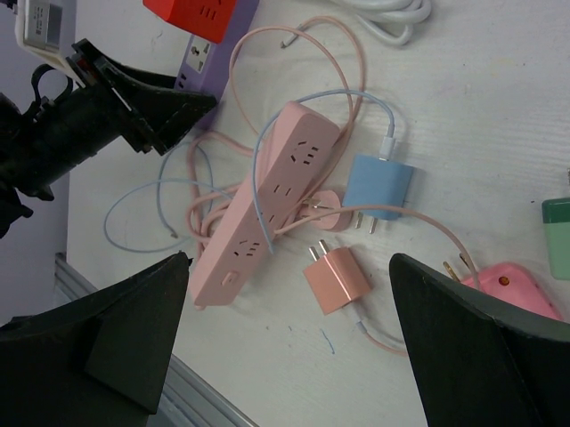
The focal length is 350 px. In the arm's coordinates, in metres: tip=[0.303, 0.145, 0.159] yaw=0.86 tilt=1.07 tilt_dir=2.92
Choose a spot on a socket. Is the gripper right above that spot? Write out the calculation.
Socket: at (296, 151)
Spot straight below the gripper: (417, 244)
Error right in the picture ≈ -0.071 m
Error up in the picture ≈ 0.070 m
Picture right, in the arm's axes = (cos(yaw), sin(yaw)) = (cos(0.86), sin(0.86)) = (0.652, 0.758)
Picture up, in the arm's axes = (-sin(yaw), cos(yaw)) = (-0.758, 0.652)
Move = error right · picture right + error up · picture up = -0.071 · (0.652, 0.758) + 0.070 · (-0.758, 0.652) = (-0.099, -0.008) m
Goal = tip + move = (0.303, 0.145) + (-0.099, -0.008) = (0.204, 0.137) m
Length of the move = √((-0.099)² + (-0.008)²) = 0.099 m
Lined up (within 0.02 m)? 0.099 ≥ 0.02, so no
